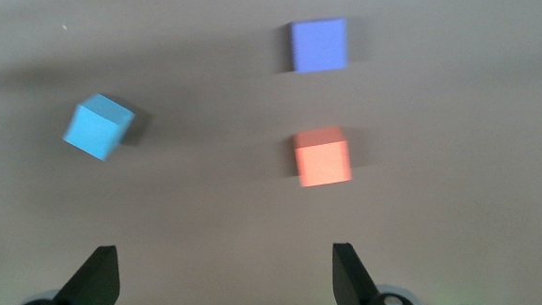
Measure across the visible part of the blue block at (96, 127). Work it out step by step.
Real span: about 8.1 cm
Opposite edges: (84, 151), (111, 100)
Span in the image = sqrt((111 - 84)^2 + (151 - 100)^2) = 58 px
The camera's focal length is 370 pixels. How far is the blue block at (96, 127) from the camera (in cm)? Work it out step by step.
Depth = focal length * real span / span in the image = 370 * 8.1 / 58 = 51.7 cm
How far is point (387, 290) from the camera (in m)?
0.64
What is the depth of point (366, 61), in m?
0.51
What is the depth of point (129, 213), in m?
0.62
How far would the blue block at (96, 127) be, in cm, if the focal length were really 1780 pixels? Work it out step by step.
Depth = focal length * real span / span in the image = 1780 * 8.1 / 58 = 248.6 cm
